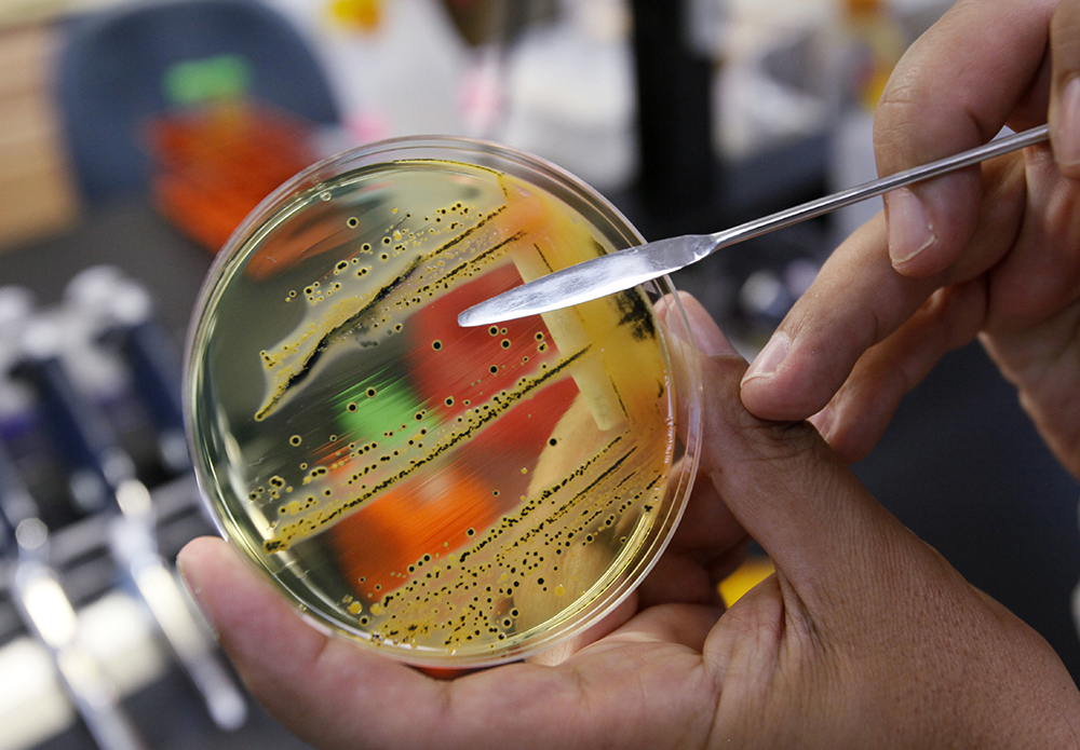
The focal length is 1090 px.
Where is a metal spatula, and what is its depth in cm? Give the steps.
Location: (704, 246)
Edges: (458, 319), (1045, 134)
Apparent size = √((1045 - 458)² + (319 - 134)²) = 615 px
True size ≈ 10.2 cm
Distance = focal length × true size / apparent size = 1090 × 10.2 / 615 = 18.1 cm
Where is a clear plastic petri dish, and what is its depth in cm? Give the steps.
Location: (440, 406)
Edges: (284, 186), (591, 622)
Apparent size = √((591 - 284)² + (622 - 186)²) = 533 px
True size ≈ 9.5 cm
Distance = focal length × true size / apparent size = 1090 × 9.5 / 533 = 19.4 cm
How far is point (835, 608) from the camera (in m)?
0.172
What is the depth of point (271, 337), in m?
0.194
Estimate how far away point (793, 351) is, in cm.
18.4
